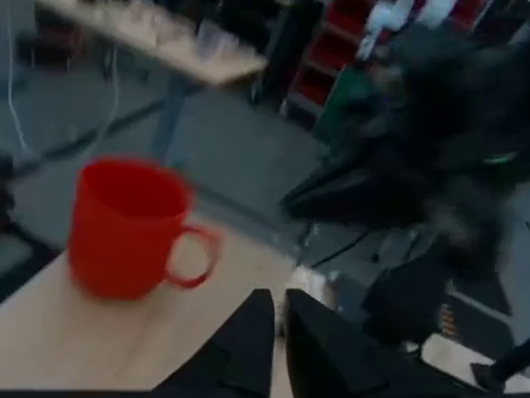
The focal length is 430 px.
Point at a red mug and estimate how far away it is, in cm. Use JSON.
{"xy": [134, 195], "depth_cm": 36.3}
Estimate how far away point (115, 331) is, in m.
0.319
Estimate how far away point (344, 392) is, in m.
0.064
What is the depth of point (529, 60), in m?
0.236
